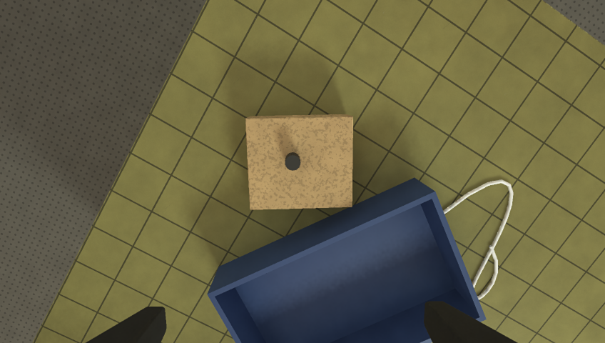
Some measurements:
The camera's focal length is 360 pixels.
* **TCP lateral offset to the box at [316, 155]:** 2.5 cm right
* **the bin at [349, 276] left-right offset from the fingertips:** 7.6 cm right
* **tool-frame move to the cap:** 0.2 cm left, 0.4 cm up, 27.2 cm forward
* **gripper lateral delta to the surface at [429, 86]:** 16.9 cm right
